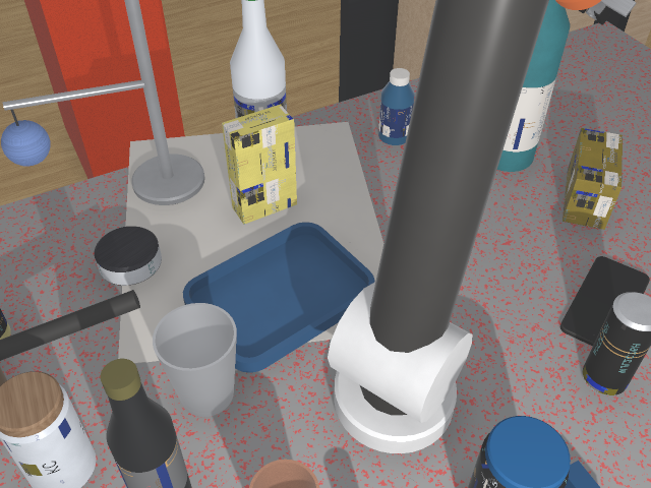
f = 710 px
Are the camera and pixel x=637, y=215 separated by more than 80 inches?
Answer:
no
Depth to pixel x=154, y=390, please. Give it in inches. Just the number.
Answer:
33.1
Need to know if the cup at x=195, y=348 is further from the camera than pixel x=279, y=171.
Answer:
no
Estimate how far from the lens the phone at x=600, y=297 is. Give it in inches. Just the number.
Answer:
36.7
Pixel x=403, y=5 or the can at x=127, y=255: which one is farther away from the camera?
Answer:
pixel x=403, y=5
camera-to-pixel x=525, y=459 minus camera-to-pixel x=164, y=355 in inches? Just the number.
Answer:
-5.8
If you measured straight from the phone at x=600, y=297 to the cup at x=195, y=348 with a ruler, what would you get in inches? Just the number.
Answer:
20.6
